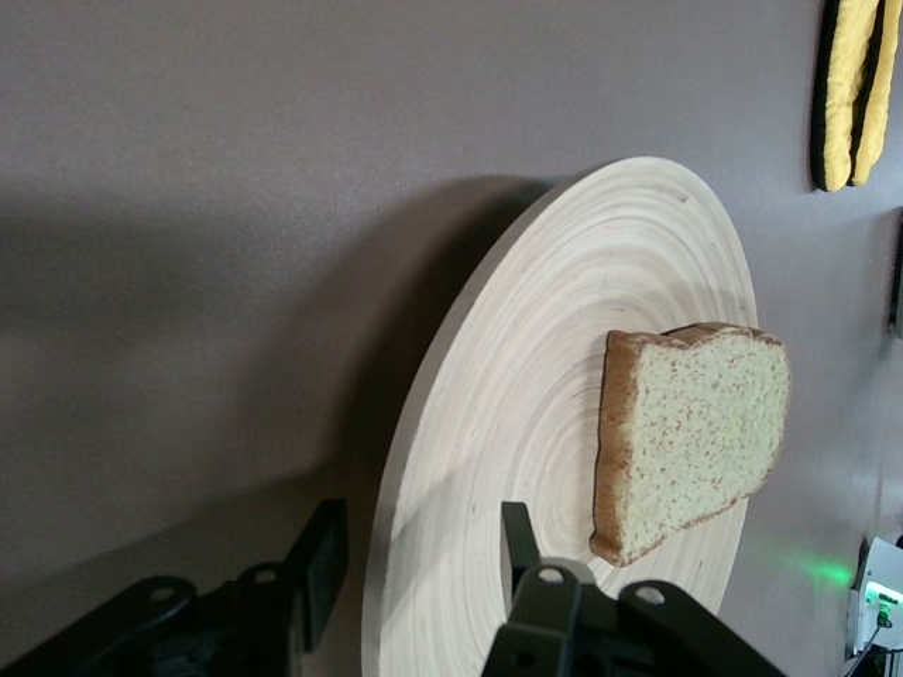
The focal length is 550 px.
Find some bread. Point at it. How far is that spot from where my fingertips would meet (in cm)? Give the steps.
Where the fingertips would meet: at (421, 551), depth ≈ 16.4 cm
Bread: at (694, 395), depth ≈ 28.2 cm
Ahead = object depth - fingertip depth = 28.2 - 16.4 = 11.8 cm
Right of the fingertips ≈ 13.4 cm
Down from the fingertips ≈ -3.6 cm
Distance = √(ahead² + right² + down²) = √(11.8² + 13.4² + (-3.6)²) = 18.2 cm
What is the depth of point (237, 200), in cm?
15.1
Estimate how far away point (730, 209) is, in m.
0.400
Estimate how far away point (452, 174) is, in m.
0.205
